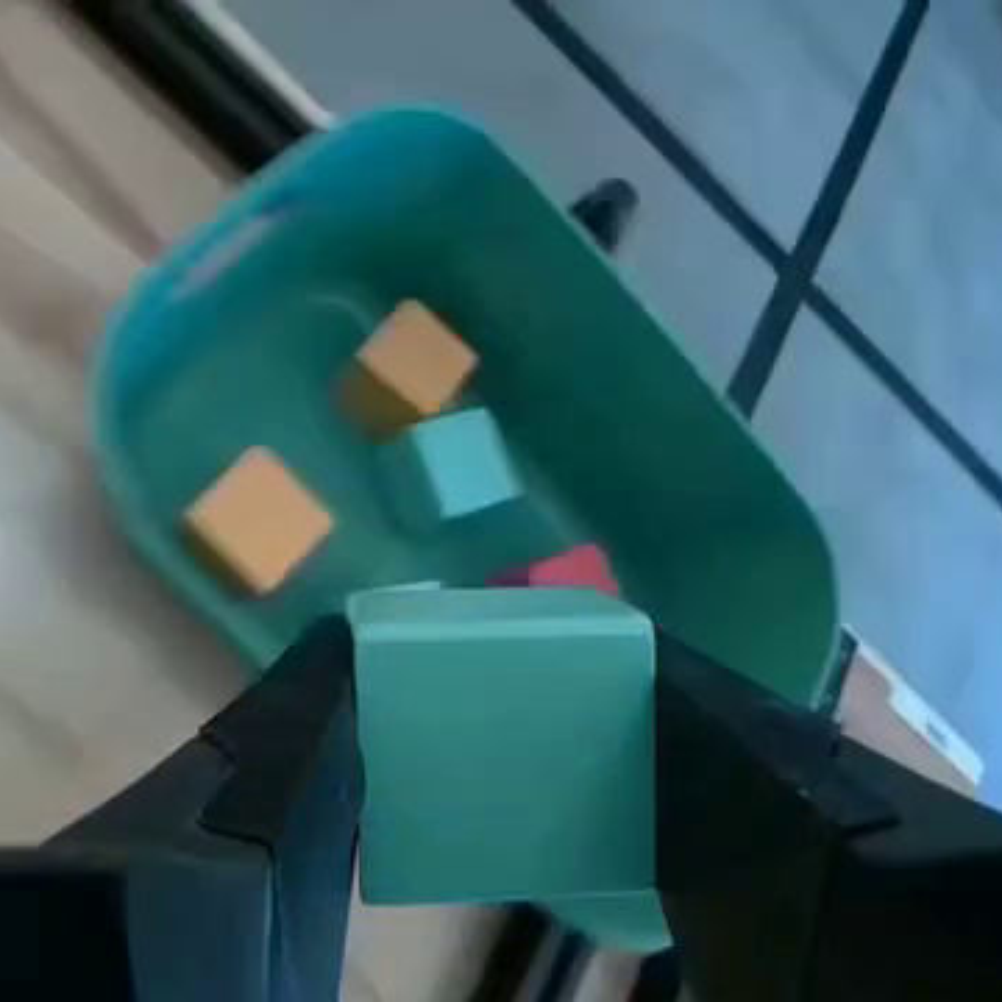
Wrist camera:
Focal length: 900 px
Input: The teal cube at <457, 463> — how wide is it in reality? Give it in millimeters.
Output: Looks like 40 mm.
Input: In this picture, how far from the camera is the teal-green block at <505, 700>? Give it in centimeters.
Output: About 9.1 cm.
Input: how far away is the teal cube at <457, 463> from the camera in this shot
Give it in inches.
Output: Its depth is about 11.2 in.
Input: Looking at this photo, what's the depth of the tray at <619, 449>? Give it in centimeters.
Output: The tray at <619, 449> sits about 30.0 cm away.
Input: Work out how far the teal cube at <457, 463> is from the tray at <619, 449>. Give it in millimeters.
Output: Just about 58 mm.
